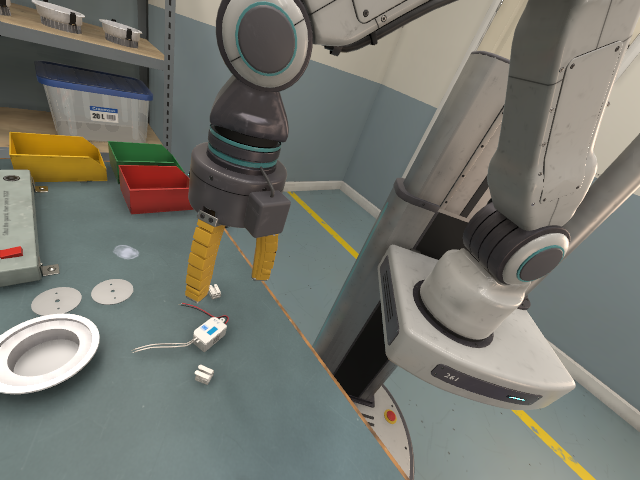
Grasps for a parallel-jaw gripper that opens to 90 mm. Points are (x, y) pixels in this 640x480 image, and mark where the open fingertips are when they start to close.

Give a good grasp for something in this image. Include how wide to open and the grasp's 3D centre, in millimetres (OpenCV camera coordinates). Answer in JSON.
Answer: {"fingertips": [[181, 349], [233, 326]], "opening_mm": 89, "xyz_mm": [-183, 161, 468]}

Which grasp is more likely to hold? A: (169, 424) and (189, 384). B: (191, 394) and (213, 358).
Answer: B

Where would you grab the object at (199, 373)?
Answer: [[196, 388], [211, 364]]

